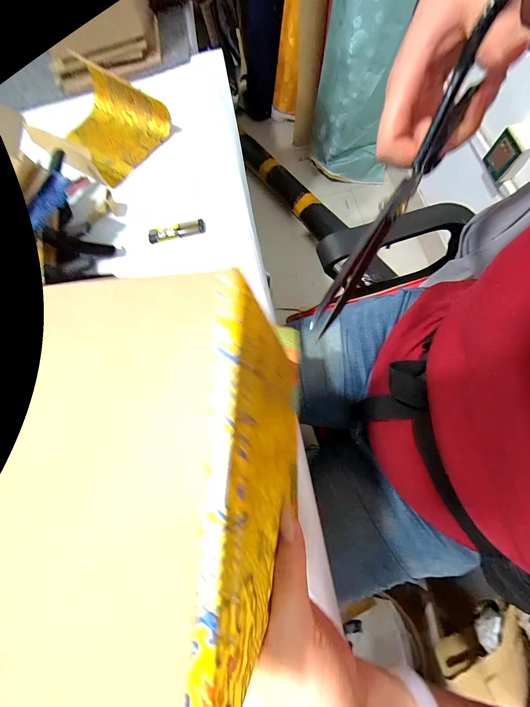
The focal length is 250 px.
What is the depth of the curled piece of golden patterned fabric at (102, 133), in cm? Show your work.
Opposite edges: (25, 124), (122, 182)
Actual size ≈ 19.2 cm
Size in the image = √((122 - 25)² + (182 - 124)²) = 113 px
Distance = focal length · actual size / size in the image = 250 · 19.2 / 113 = 42.5 cm
